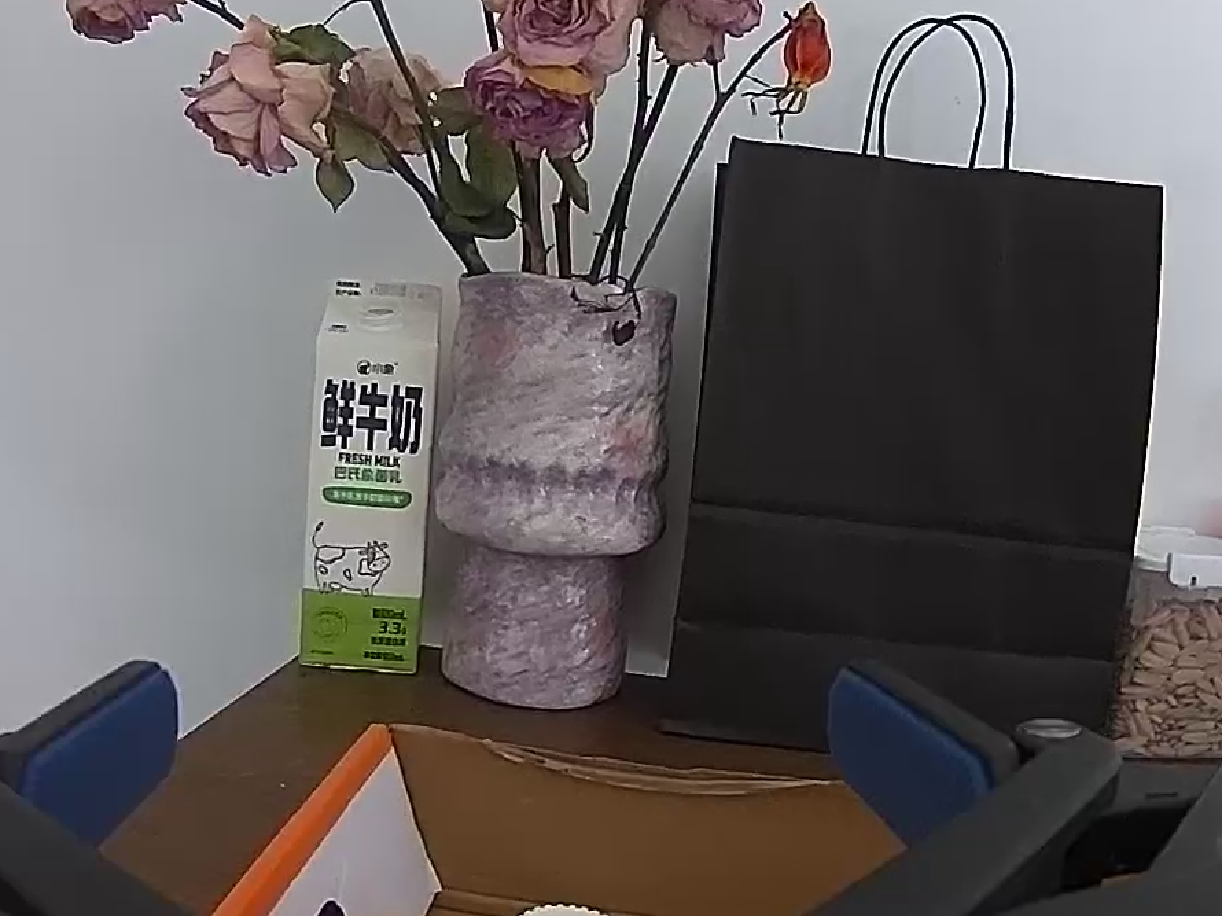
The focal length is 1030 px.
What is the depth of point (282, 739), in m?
0.500
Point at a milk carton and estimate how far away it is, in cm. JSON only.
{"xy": [372, 349], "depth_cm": 59.8}
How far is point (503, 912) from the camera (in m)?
0.341
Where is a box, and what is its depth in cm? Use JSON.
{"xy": [448, 827], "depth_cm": 34.6}
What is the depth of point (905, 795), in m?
0.111
